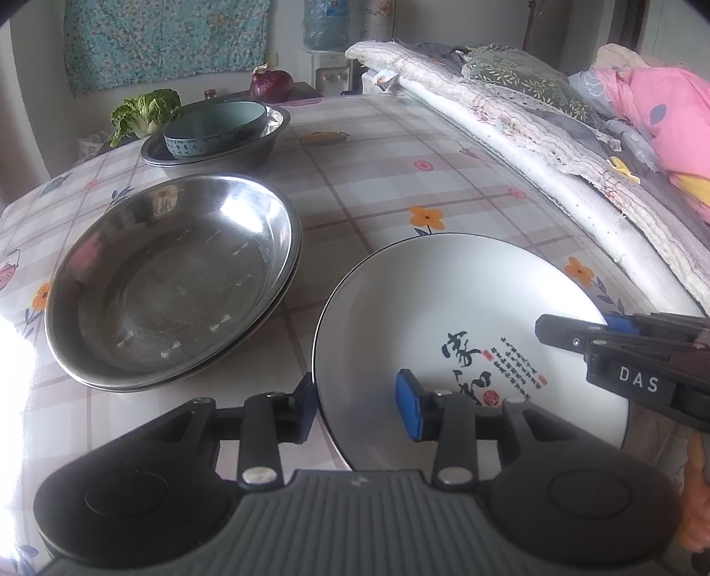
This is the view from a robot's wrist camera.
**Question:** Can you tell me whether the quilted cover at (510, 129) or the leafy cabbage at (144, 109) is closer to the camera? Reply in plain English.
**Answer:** That's the quilted cover.

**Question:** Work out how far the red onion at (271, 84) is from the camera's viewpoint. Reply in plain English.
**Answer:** 54.1 centimeters from the camera.

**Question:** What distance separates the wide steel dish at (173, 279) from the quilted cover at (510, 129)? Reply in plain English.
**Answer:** 43.9 centimeters or so.

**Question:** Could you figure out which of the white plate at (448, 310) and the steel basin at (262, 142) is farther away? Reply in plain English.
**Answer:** That's the steel basin.

